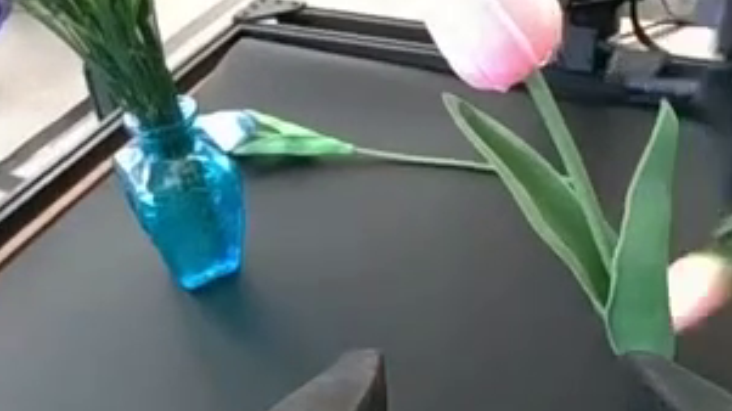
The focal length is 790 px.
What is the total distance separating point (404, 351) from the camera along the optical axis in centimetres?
50.3

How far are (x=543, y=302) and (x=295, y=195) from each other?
227 millimetres

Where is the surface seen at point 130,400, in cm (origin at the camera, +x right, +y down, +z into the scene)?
(-14.4, 12.1, 49.4)

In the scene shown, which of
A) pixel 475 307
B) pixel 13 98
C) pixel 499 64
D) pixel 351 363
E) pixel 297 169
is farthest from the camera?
pixel 13 98

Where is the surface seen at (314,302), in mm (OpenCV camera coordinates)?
(-34, 68, 549)

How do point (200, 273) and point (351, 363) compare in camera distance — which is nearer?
point (351, 363)

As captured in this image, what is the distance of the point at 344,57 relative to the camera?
2.723 ft

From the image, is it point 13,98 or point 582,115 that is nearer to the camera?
point 582,115

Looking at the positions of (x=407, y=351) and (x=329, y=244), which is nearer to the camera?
(x=407, y=351)

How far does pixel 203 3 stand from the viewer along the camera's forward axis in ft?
10.632

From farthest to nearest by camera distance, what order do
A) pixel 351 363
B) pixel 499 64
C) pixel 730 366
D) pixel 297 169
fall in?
pixel 297 169 > pixel 730 366 > pixel 499 64 > pixel 351 363

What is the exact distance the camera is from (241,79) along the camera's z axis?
2.659 ft

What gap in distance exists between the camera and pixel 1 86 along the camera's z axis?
277.4 centimetres

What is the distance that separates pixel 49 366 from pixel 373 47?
454mm

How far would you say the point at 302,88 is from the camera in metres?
0.785

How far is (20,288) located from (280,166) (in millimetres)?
221

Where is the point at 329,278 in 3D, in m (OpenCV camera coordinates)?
(-0.025, 0.053, 0.566)

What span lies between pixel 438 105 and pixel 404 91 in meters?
0.043

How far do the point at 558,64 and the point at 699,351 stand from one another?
1.153ft

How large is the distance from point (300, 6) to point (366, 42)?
0.398 ft

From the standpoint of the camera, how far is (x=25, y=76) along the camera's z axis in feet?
9.288

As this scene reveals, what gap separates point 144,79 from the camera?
1.534ft

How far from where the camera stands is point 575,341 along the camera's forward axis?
19.55 inches
